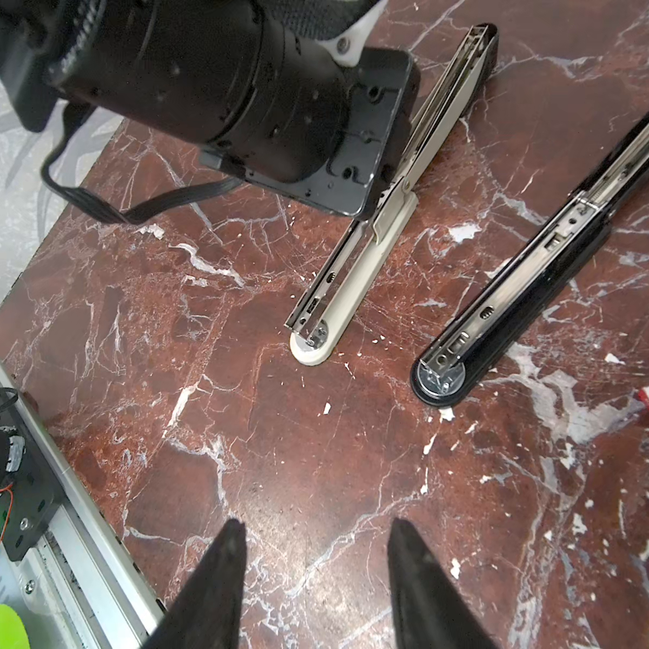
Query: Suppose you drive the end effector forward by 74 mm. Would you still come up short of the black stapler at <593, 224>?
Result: yep
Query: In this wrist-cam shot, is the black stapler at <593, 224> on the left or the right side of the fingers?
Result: right
